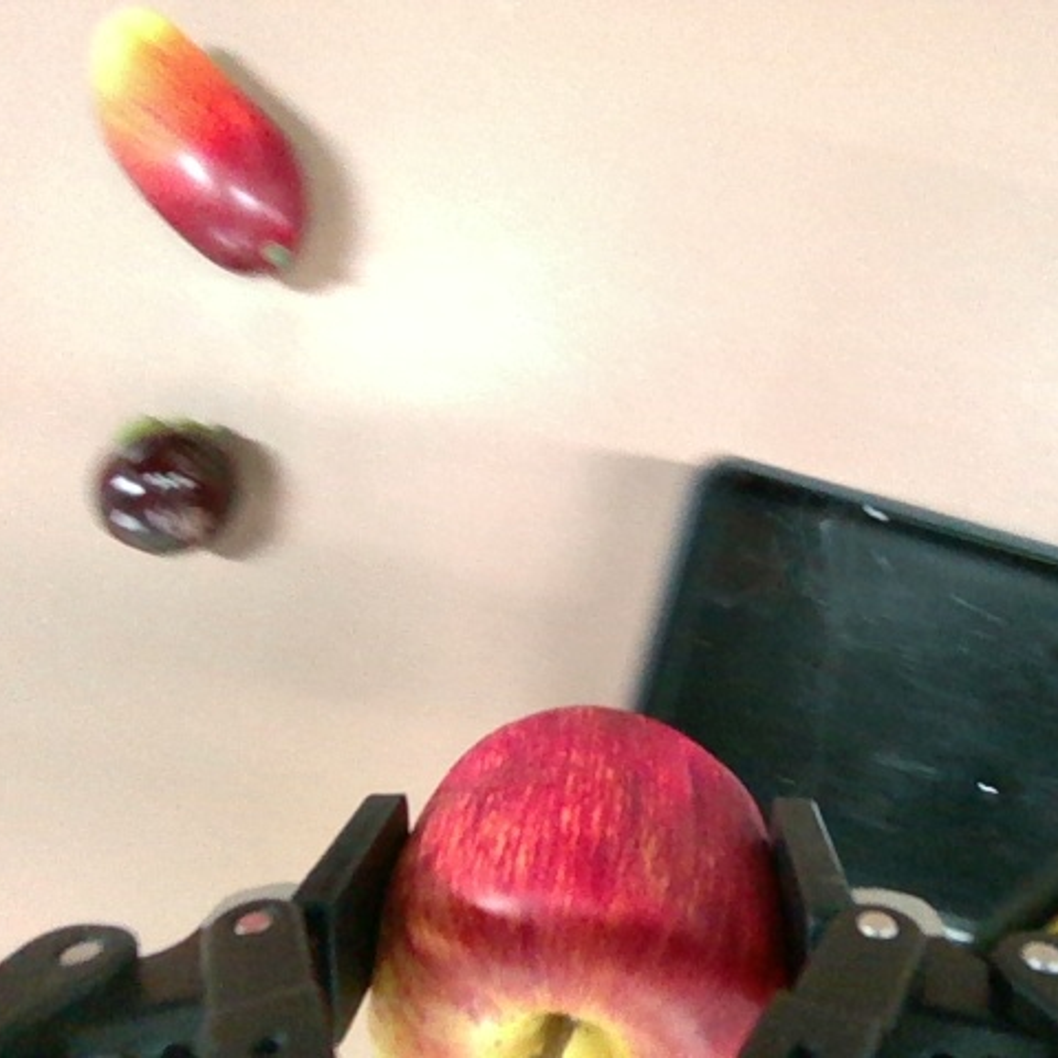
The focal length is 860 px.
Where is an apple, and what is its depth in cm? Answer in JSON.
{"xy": [583, 909], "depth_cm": 11.4}
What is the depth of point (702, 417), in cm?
38.3
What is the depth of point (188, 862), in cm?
45.8
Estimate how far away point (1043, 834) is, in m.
0.383
